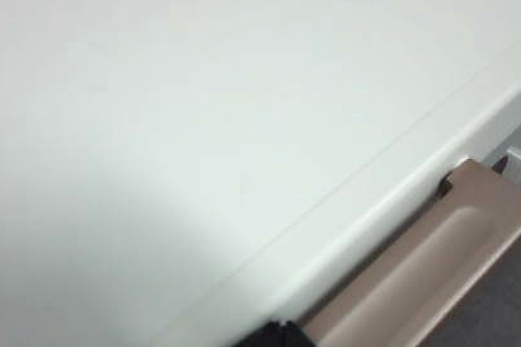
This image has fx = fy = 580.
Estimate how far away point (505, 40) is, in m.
0.18
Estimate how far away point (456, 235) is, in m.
0.16
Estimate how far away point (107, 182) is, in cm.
15.3
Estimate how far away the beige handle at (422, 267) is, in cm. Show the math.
True size ~ 2.2 cm
Edge pixels: (396, 242), (458, 301)
Apparent size = sqrt((458 - 396)**2 + (301 - 242)**2) = 86 px
Distance from the camera = focal length * true size / apparent size = 580 * 2.2 / 86 = 14.8 cm
